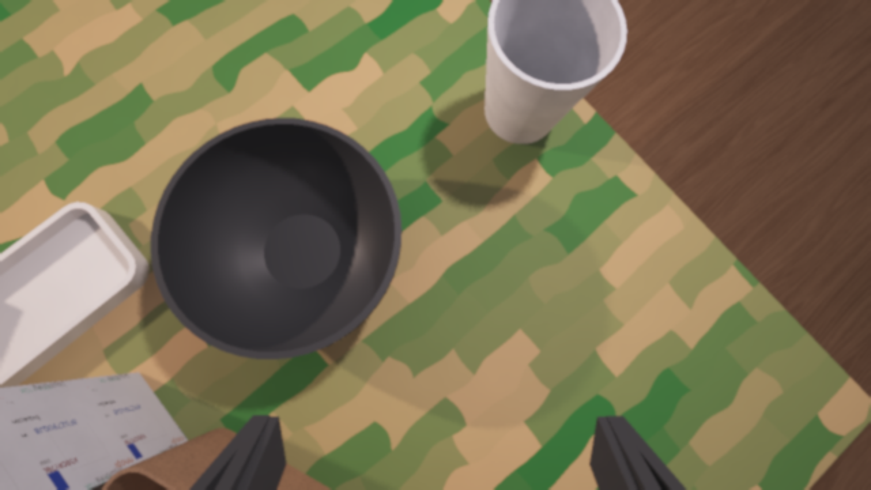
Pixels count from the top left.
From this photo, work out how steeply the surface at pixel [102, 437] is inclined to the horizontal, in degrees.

90

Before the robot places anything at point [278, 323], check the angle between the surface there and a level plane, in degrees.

45

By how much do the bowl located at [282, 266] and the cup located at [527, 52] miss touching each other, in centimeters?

9.1

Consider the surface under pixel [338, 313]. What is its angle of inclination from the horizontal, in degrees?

49

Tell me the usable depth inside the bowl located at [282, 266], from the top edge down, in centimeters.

6.1

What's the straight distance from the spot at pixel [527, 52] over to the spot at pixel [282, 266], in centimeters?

23.9

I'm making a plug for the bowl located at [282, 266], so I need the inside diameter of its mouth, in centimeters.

14.1

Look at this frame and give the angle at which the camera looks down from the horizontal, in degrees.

78

